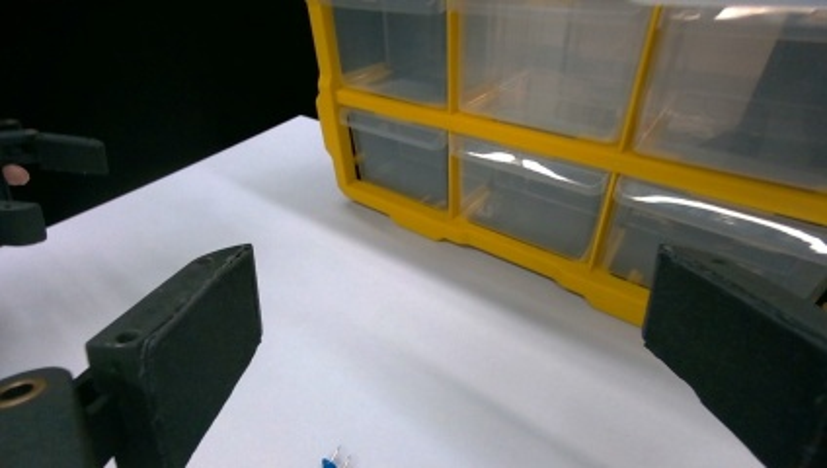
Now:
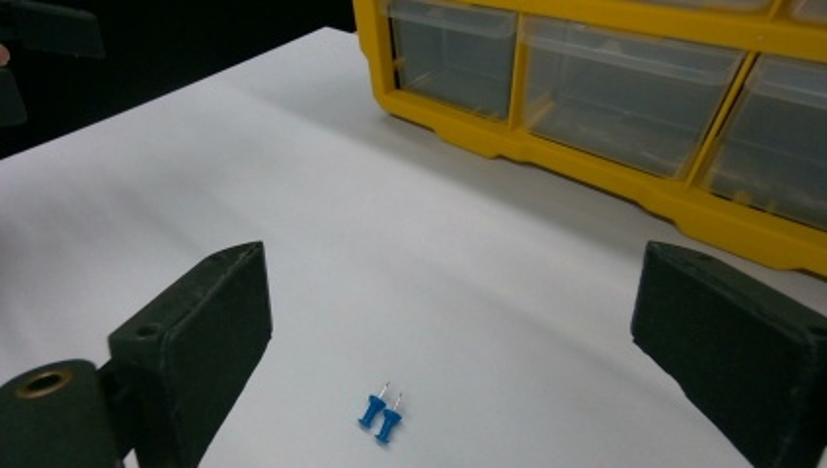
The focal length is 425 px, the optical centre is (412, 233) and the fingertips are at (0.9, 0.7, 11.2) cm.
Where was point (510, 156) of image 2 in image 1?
[452, 240]
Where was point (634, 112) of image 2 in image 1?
[545, 209]
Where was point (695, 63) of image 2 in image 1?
[577, 178]
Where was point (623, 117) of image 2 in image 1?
[537, 213]
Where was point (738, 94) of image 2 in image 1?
[611, 202]
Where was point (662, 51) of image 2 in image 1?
[554, 168]
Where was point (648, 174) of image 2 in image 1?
[561, 257]
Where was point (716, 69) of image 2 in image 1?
[592, 183]
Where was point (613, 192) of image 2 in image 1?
[536, 271]
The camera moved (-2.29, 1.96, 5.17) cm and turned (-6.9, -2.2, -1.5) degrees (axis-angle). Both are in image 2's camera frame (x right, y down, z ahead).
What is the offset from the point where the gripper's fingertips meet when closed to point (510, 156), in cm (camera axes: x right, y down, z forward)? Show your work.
Same point in image 1: (452, 240)
Lens distortion: small
Without the rotation = (452, 240) rotated by (6.9, 2.2, 1.5) degrees = (469, 190)
Disparity in x = 469 - 510 = -41 px
Pixels from centre = 469 - 412 = 57 px
Depth = (focal length * move right - pixels from centre * move ahead) / disparity = (425 * (-2.29) - 57 * 5.17) / (-41) = (-973.25 - 294.69) / (-41) = -1267.94 / (-41) = 30.9 cm
Right of the camera = (x - centre x) * depth / focal length = (510 - 412) * 30.9 / 425 = 7.1 cm
Down from the camera = (y - centre y) * depth / focal length = (156 - 233) * 30.9 / 425 = -5.6 cm
From the fingertips = (right, down, depth) - fingertips = (7.1, -5.6, 30.9) - (0.9, 0.7, 11.2) = (6.2, -6.3, 19.7) cm
Would closing now pinch that exact spot? no
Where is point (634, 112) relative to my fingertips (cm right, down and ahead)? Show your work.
Same point in image 1: (545, 209)
Lens distortion: small
Without the rotation = (545, 209) rotated by (6.9, 2.2, 1.5) degrees = (566, 160)
Disparity in x = 566 - 634 = -68 px
Pixels from centre = 566 - 412 = 154 px
Depth = (focal length * move right - pixels from centre * move ahead) / disparity = (425 * (-2.29) - 154 * 5.17) / (-68) = (-973.25 - 796.18) / (-68) = -1769.43 / (-68) = 26.0 cm
Right of the camera ~ 13.7 cm
Down from the camera ~ -7.5 cm
From the fingertips = (right, down, depth) - fingertips = (13.7, -7.5, 26.0) - (0.9, 0.7, 11.2) = (12.8, -8.2, 14.8) cm
Would closing now pinch that exact spot? no
